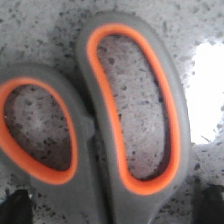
| TCP move to the scissors at (130, 216) (L/R, U/D, F/B) (cm) | right: 0.6, down: 0.1, back: 0.0 |
